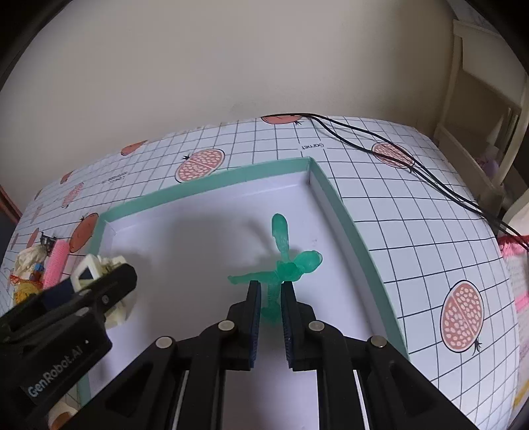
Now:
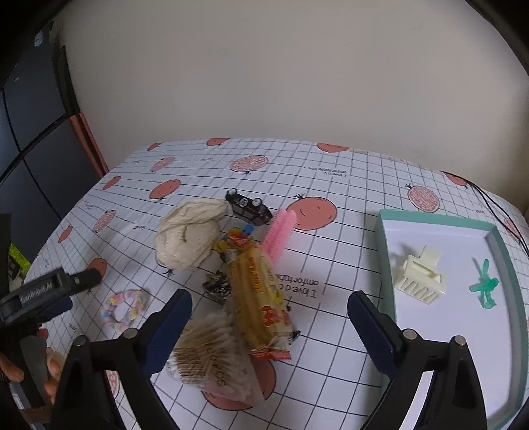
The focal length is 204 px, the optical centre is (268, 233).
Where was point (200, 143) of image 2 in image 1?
[58, 183]
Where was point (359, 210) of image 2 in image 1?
hidden
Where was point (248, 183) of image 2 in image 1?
[64, 217]
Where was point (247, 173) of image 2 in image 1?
[67, 206]
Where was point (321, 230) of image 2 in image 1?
[83, 247]
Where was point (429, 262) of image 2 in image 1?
hidden
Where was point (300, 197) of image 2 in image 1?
[82, 218]
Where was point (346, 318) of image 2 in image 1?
hidden
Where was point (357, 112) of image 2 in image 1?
[150, 100]
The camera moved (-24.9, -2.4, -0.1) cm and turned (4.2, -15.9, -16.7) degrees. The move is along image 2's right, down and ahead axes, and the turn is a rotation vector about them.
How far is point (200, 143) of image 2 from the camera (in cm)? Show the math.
In image 1: (58, 183)
Lens distortion: too large to triangulate
Depth ≈ 50.3 cm
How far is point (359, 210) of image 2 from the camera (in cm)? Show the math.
In image 1: hidden, so can't triangulate
Depth ≈ 26.0 cm
